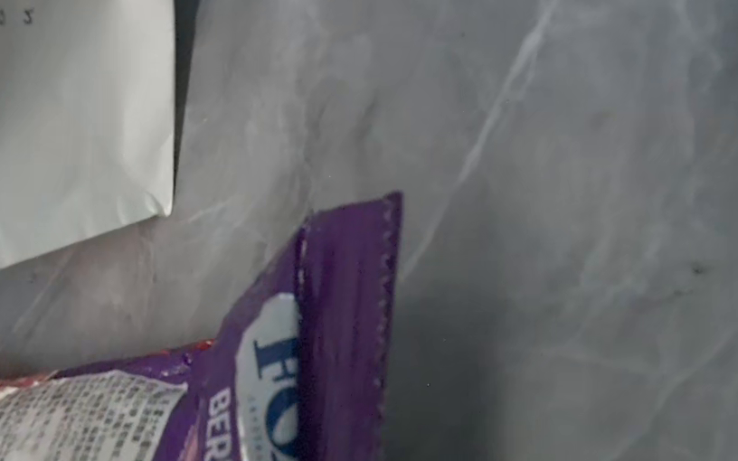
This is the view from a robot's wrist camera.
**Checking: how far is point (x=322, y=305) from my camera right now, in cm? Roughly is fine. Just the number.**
9

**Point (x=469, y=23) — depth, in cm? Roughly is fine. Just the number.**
14

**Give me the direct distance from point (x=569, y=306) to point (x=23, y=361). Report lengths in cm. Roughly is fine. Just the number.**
15

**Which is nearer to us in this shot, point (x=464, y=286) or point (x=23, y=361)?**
point (x=464, y=286)

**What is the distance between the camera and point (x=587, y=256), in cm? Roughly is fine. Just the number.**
12

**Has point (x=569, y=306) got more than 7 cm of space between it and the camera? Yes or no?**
Yes

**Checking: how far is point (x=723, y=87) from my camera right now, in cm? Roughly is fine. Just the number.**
12

